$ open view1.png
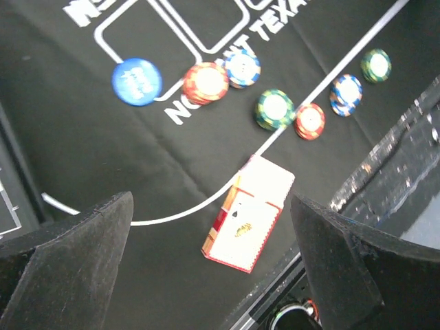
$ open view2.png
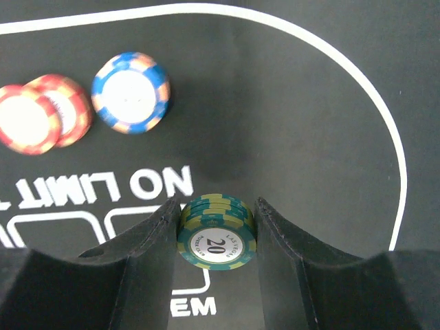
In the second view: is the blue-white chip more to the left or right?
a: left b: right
a
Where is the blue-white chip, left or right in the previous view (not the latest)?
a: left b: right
a
